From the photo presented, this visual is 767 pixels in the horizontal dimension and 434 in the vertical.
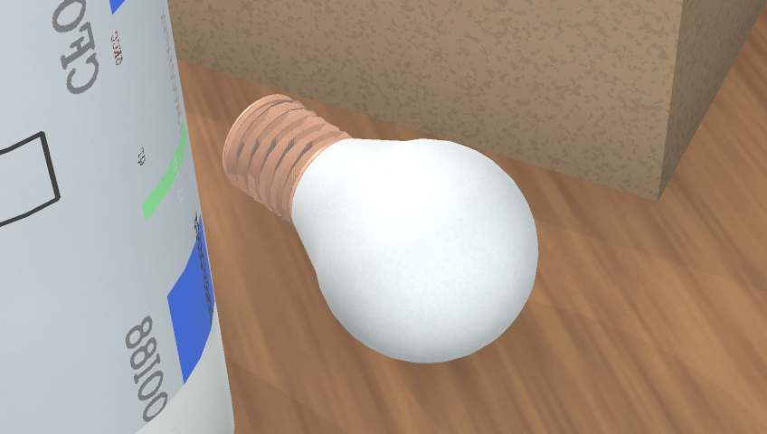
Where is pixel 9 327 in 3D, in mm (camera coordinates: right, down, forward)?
(-61, 18, 241)

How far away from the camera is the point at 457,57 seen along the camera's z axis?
0.38 metres

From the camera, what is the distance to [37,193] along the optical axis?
0.23 m

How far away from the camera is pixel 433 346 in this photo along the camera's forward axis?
0.32m

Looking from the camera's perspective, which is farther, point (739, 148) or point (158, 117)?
point (739, 148)

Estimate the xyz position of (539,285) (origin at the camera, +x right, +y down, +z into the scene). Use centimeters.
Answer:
(3.8, 1.6, 35.6)

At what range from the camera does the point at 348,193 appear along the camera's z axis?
0.32m

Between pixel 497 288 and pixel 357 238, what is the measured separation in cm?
3.1

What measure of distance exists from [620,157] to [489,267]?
0.08 m

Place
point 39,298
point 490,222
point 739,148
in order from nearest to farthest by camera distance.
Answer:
point 39,298 < point 490,222 < point 739,148

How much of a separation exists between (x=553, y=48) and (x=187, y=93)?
0.11 m

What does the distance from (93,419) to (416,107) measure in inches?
6.18

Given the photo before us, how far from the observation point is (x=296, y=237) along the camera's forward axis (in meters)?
0.37

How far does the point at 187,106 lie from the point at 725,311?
158 mm

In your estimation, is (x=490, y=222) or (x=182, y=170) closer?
(x=182, y=170)

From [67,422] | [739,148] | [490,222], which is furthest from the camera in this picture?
[739,148]

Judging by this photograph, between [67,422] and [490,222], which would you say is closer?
[67,422]

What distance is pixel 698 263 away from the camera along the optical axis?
14.14 inches

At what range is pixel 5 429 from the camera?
0.841 ft

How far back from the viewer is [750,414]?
325 mm

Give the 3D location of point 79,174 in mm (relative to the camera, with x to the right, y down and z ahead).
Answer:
(-48, -7, 233)

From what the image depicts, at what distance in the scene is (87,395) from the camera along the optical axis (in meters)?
0.26
